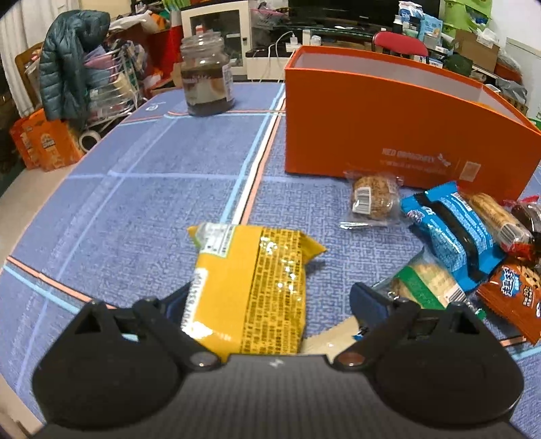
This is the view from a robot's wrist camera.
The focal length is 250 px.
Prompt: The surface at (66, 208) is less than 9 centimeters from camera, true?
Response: No

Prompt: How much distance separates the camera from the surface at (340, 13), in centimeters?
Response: 118.6 centimeters

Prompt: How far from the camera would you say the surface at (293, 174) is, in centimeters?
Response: 24.6 centimeters

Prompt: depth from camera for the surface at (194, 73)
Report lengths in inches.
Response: 12.0 inches

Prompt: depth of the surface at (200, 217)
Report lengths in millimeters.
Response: 210 millimeters

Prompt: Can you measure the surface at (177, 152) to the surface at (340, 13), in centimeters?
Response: 166.8 centimeters

